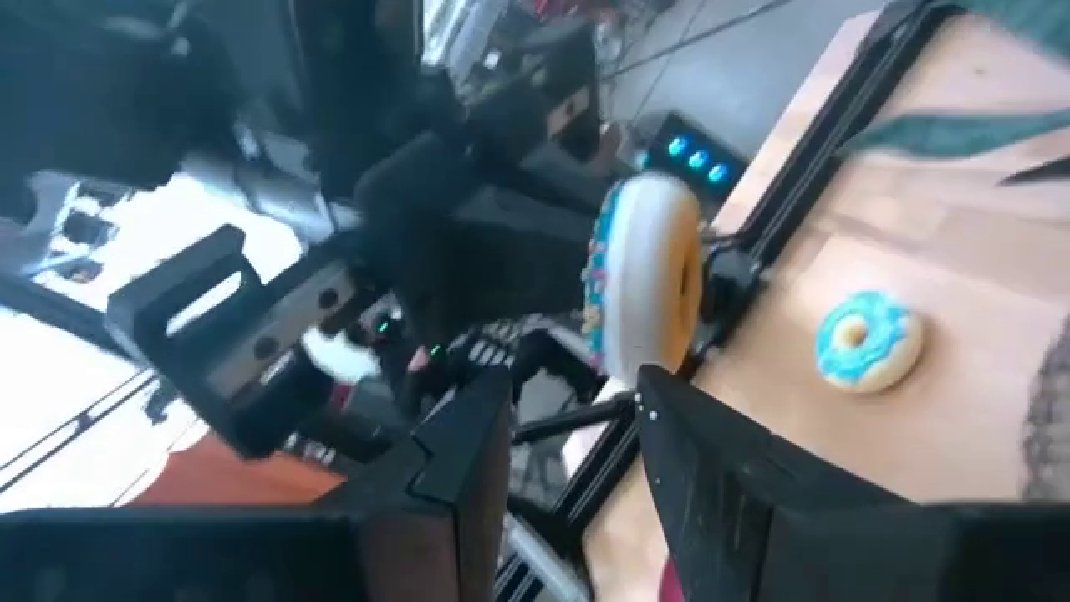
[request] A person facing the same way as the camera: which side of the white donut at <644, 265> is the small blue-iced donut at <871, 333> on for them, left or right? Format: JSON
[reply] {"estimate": "right"}
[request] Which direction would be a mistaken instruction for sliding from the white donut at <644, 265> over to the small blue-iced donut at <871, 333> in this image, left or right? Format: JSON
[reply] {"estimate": "left"}
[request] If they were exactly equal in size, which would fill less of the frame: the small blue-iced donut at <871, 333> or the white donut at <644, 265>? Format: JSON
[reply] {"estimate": "the small blue-iced donut"}
